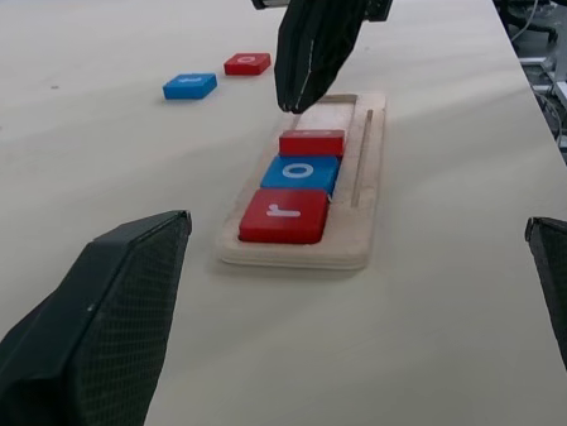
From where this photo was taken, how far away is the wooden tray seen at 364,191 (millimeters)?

About 216 millimeters.

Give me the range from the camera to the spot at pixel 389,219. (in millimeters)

Roughly 213 millimeters.

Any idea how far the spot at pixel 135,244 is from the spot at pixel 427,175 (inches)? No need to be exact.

Best guess: 7 inches.

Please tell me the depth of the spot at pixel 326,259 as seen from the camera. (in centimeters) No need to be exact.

Depth: 19 centimeters.

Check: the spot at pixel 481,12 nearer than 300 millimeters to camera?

no

